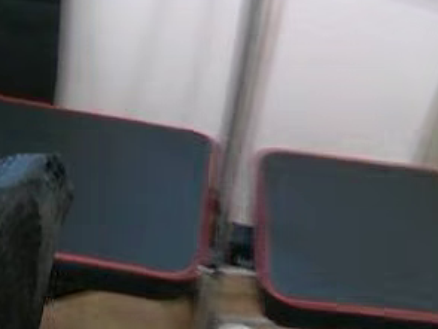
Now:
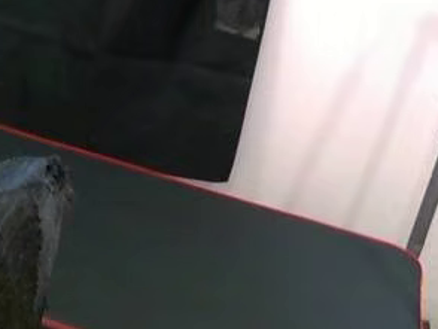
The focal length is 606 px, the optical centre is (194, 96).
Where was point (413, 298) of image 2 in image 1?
[202, 168]
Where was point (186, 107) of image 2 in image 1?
[6, 36]
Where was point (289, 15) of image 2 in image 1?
out of view
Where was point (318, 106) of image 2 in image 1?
[135, 27]
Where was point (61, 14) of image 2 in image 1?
out of view
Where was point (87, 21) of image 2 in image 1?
out of view
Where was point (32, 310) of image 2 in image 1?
on the gripper
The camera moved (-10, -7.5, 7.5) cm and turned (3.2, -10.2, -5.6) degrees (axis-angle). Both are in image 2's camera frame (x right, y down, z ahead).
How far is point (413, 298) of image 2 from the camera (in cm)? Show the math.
Match in image 1: (202, 168)
Lens distortion: small
Without the rotation = (202, 168) rotated by (-3.2, 10.2, 5.6) degrees = (303, 210)
Shift in x = 303 - 413 = -110 px
Pixels from centre = 303 - 194 = 109 px
Depth = (focal length × move right - pixels from centre × move ahead) / shift = (606 × (-10) - 109 × 7.5) / (-110) = (-6060 - 817.5) / (-110) = -6877.5 / (-110) = 62.5 cm
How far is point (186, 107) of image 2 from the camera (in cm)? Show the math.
Match in image 1: (6, 36)
Lens distortion: small
Without the rotation = (6, 36) rotated by (-3.2, 10.2, 5.6) degrees = (124, 59)
Shift in x = 124 - 186 = -62 px
Pixels from centre = 124 - 194 = -70 px
Depth = (focal length × move right - pixels from centre × move ahead) / shift = (606 × (-10) - (-70) × 7.5) / (-62) = (-6060 - (-525)) / (-62) = -5535 / (-62) = 89.3 cm
